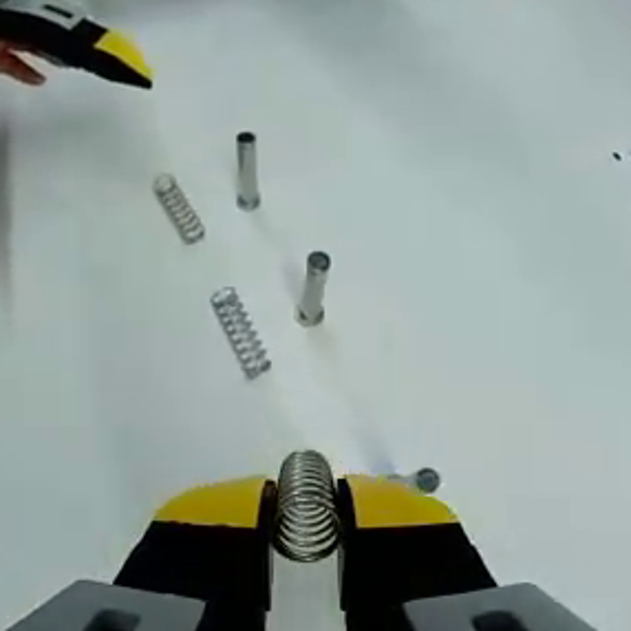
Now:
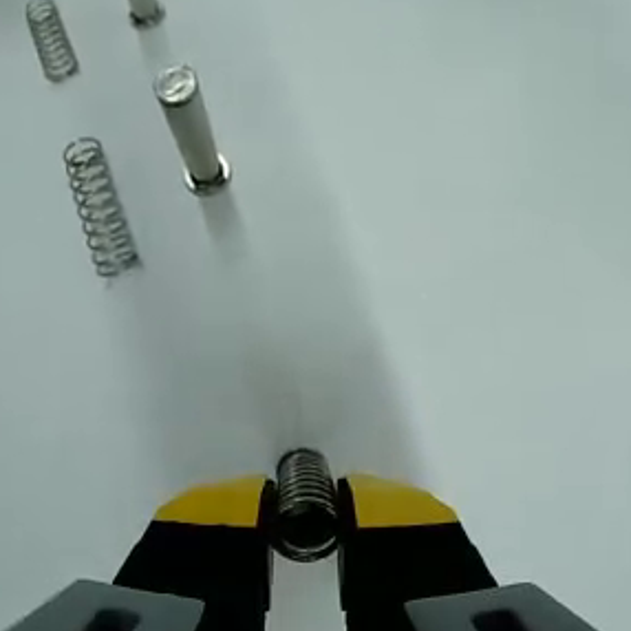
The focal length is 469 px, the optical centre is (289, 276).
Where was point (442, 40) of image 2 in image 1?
[443, 218]
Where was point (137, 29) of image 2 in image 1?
[241, 208]
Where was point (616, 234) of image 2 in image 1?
[563, 332]
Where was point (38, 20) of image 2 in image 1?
[163, 191]
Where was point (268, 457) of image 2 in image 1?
hidden
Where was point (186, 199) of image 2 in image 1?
[295, 327]
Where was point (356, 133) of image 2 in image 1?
[396, 285]
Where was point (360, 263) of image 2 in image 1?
[406, 363]
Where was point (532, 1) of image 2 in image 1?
[501, 178]
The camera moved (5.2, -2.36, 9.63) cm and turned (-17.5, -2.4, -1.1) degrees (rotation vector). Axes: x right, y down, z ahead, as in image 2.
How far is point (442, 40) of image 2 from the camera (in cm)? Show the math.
In image 1: (443, 218)
Lens distortion: too large to triangulate
Depth: about 18.1 cm
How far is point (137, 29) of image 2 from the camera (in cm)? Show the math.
In image 1: (241, 208)
Lens distortion: too large to triangulate
Depth: about 18.1 cm
